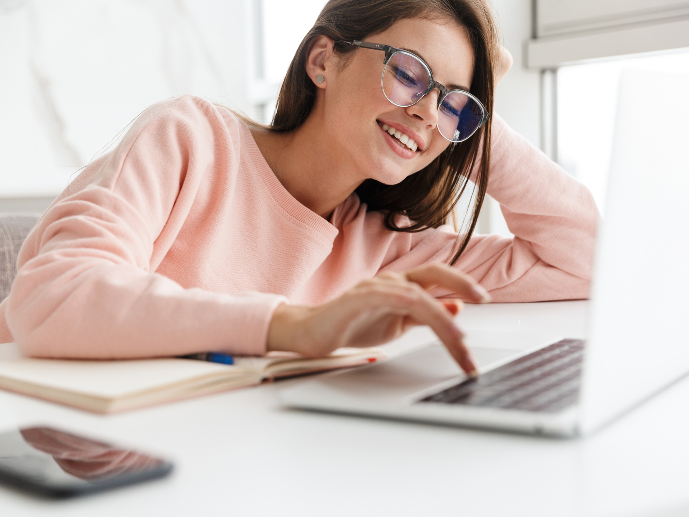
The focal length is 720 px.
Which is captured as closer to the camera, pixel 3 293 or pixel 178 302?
pixel 178 302

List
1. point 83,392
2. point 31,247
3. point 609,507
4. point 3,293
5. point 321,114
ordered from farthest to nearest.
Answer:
point 3,293
point 321,114
point 31,247
point 83,392
point 609,507

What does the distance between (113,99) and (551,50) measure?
153 cm

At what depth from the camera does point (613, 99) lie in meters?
2.04

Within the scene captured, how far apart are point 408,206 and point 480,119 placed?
0.27m

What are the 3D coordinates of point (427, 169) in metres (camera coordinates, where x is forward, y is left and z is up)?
(1.40, -0.16, 0.17)

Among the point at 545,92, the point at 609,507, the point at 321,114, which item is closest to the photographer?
the point at 609,507

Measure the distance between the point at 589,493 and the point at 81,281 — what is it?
20.2 inches

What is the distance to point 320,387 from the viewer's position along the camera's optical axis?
22.2 inches

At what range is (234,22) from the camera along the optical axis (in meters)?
2.88

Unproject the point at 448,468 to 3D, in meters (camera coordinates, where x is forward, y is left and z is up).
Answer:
(0.41, -0.06, -0.12)

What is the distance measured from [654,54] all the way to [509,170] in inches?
33.0

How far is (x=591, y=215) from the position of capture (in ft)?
4.61

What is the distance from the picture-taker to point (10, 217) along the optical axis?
5.60 feet

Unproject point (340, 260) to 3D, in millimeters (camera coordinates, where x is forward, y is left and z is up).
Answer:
(1328, 8, -4)

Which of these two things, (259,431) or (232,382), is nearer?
(259,431)

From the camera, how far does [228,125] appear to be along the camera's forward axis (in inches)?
45.5

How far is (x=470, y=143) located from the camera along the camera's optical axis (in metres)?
1.32

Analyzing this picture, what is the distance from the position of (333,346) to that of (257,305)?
0.08m

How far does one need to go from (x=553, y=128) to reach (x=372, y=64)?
127 centimetres

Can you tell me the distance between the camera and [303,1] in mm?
3010

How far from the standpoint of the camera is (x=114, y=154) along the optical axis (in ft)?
3.11

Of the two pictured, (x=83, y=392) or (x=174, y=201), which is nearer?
(x=83, y=392)
